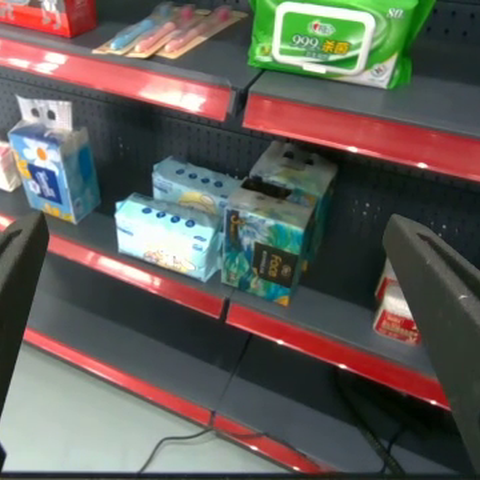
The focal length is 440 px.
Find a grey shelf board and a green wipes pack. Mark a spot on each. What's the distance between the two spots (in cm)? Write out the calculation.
Grey shelf board: pixel (478, 94), depth: about 52.6 cm
Green wipes pack: pixel (330, 39), depth: about 51.4 cm
Difference in the image plane: about 19.3 cm
Depth difference = 52.6 - 51.4 = 1.2 cm
Total distance = sqrt(difference in the image plane^2 + depth difference^2) = sqrt(19.3^2 + 1.2^2) = 19.3 cm
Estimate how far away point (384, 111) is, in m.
0.490
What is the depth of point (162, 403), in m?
1.079
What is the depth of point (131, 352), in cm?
112.3
